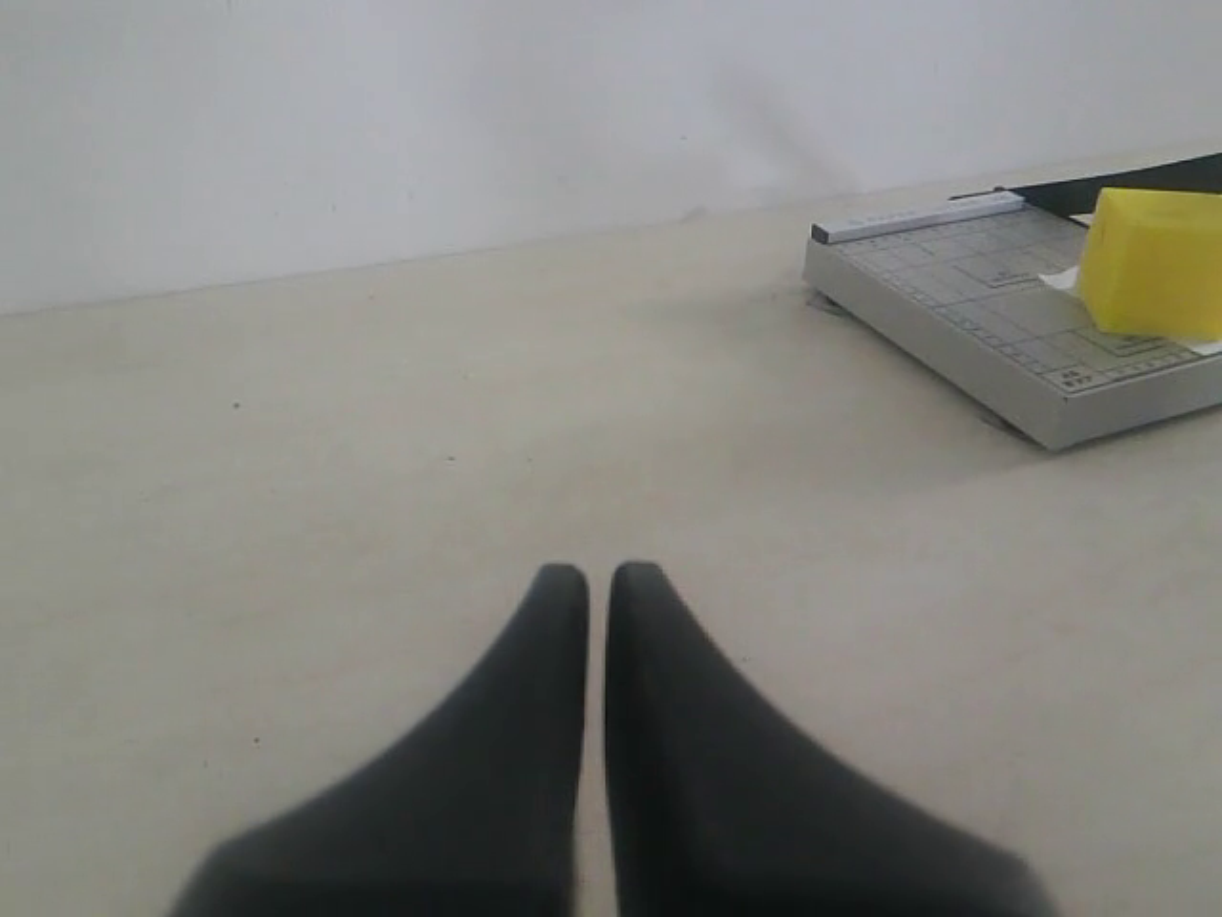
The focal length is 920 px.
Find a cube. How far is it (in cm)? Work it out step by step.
Location: (1152, 262)
Edges: (1148, 334), (1157, 191)
Apparent span = √((1157 - 1148)² + (334 - 191)²) = 143 px
Real span ≈ 7.8 cm
Depth = focal length × real span / apparent span = 920 × 7.8 / 143 = 50.2 cm
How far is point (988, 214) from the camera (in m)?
0.64
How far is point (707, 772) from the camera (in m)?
0.07
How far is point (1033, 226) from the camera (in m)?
0.62
